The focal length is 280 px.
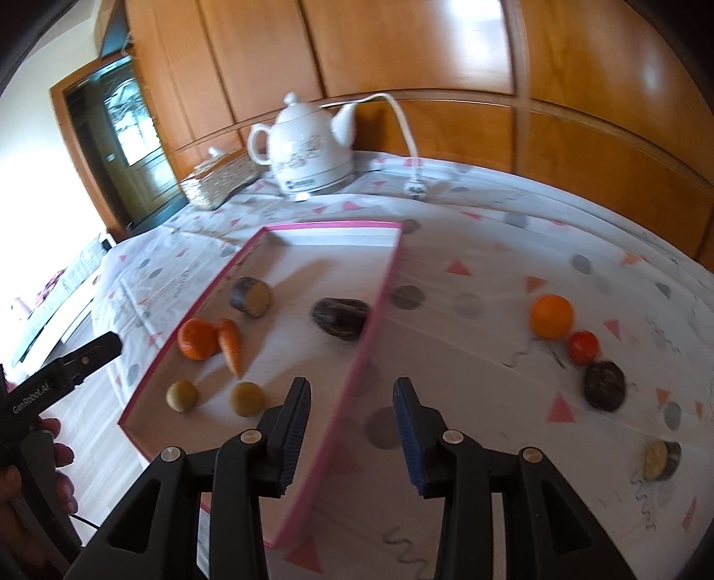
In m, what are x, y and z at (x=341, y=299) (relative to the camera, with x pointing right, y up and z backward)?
(-0.007, 0.009, -0.217)

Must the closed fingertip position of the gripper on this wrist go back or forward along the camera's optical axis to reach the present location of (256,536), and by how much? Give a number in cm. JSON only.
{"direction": "back", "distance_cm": 8.9}

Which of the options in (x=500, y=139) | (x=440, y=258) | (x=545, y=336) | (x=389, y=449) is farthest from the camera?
(x=500, y=139)

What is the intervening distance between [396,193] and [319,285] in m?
0.218

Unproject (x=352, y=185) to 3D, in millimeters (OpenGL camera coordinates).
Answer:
(4, 222, -448)

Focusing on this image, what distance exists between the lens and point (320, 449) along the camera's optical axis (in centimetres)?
13.5

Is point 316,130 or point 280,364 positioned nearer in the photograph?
point 280,364

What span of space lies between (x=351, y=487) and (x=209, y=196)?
0.638m

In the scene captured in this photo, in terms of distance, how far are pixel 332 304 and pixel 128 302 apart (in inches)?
16.12

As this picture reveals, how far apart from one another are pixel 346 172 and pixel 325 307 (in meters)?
0.342

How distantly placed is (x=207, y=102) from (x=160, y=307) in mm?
785

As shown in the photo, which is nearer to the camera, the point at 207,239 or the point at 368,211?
the point at 368,211

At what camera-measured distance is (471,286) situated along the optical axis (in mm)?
241

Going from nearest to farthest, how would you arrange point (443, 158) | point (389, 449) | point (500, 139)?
point (389, 449)
point (500, 139)
point (443, 158)

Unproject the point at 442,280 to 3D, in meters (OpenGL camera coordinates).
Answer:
(0.087, 0.029, -0.251)

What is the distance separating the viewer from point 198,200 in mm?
557

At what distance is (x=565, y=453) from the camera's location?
12.5 cm

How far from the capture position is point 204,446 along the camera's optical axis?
0.572ft

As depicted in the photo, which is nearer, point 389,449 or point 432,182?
point 389,449

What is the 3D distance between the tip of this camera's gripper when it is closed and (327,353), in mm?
89

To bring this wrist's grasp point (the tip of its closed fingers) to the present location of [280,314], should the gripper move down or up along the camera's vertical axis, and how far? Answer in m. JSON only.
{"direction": "up", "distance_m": 0.033}

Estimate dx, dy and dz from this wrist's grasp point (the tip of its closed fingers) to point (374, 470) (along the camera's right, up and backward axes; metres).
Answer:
(0.014, -0.063, -0.021)

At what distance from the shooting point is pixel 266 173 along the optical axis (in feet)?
2.048

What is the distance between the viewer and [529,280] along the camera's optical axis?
233 millimetres

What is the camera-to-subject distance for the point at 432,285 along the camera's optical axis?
0.248m

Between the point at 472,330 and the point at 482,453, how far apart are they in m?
0.161

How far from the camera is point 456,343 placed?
204 mm
